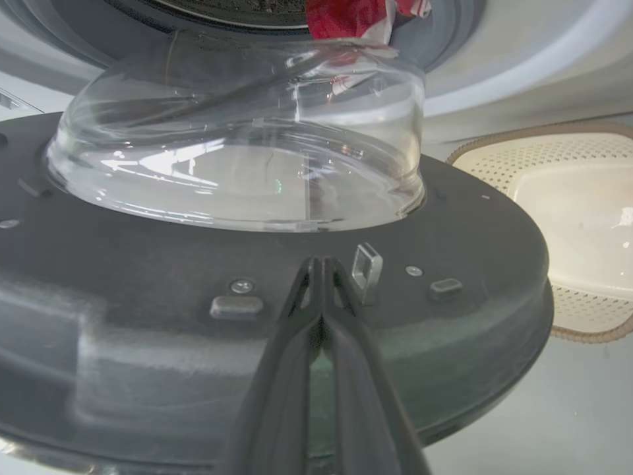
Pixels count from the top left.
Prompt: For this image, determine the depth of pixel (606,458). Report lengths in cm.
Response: roughly 39.9 cm

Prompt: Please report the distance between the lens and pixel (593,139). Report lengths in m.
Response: roughly 0.364 m

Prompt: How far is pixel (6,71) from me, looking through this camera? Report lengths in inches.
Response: roughly 9.8 in

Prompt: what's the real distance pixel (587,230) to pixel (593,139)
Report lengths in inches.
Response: roughly 6.2 in

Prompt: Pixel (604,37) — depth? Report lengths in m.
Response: roughly 0.217 m

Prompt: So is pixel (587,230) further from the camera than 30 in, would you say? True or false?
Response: false

